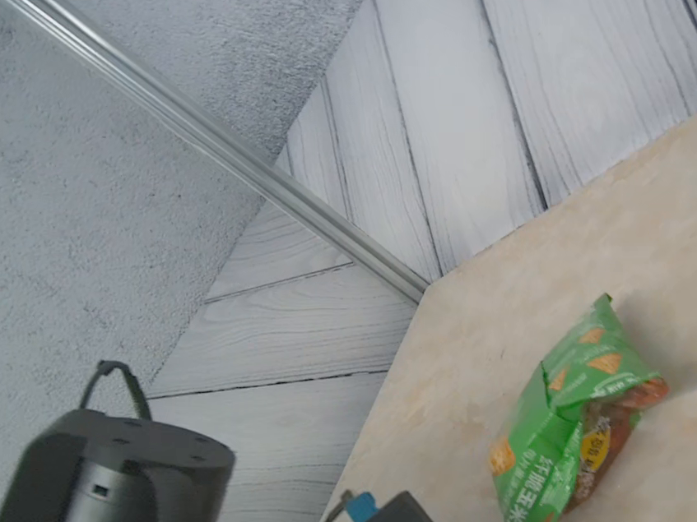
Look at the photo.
Find the distance between the point at 341,295 and the camera. -> 80.6cm
Find the distance between the point at 364,219 and the camera. -> 79.9cm
Find the distance between the point at 112,245 and the camera. -> 80.1cm
Find the distance between the point at 304,385 and the camera. -> 76.3cm
Find the distance between the point at 582,283 and the camera. -> 40.2cm
Find the distance between the point at 568,374 and the camera. -> 25.7cm
What's the camera depth reading for the point at 443,163? -> 65.2cm
Tell me the distance between the point at 364,219 and the point at 568,374. -> 55.7cm
